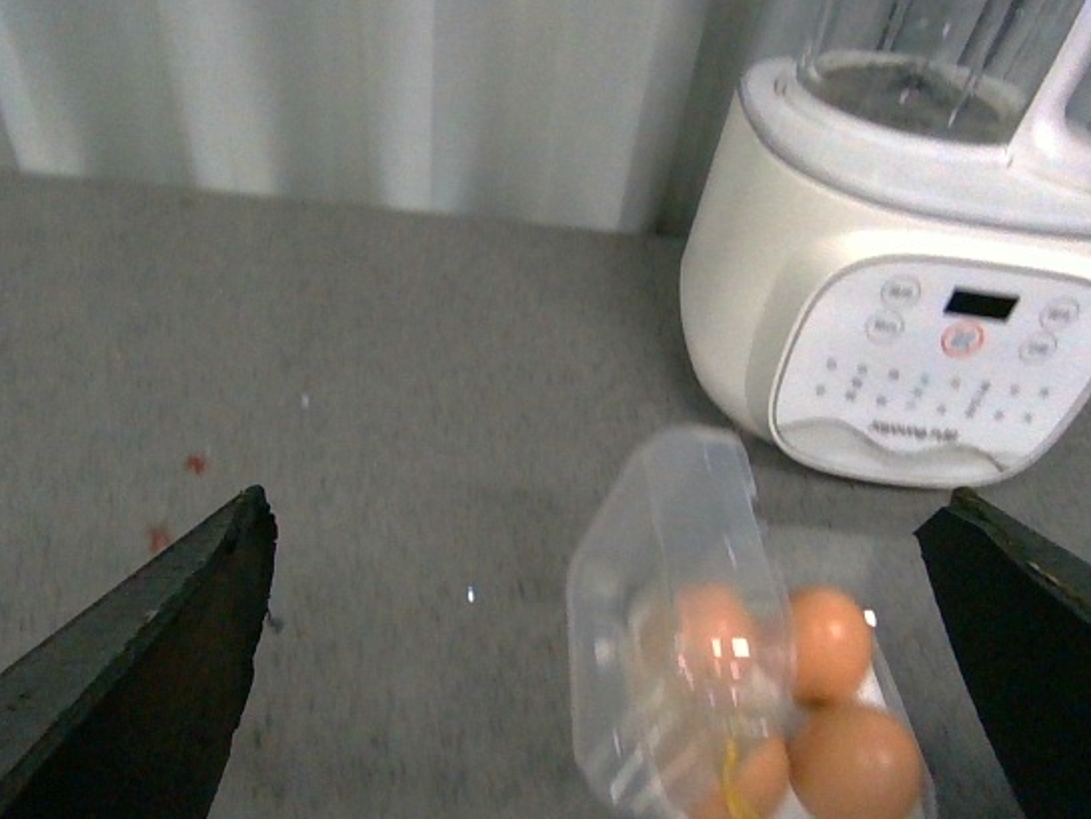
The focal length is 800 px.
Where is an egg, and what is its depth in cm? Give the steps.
Position in the image: (855, 757)
Endpoints: (791, 760), (921, 760)
Apparent size = 921 - 791 = 130 px
Real size ≈ 4.1 cm
Distance from the camera = focal length × real size / apparent size = 800 × 4.1 / 130 = 25.2 cm
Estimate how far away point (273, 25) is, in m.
0.555
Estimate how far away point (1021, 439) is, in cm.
40.0
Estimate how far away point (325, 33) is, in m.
0.560
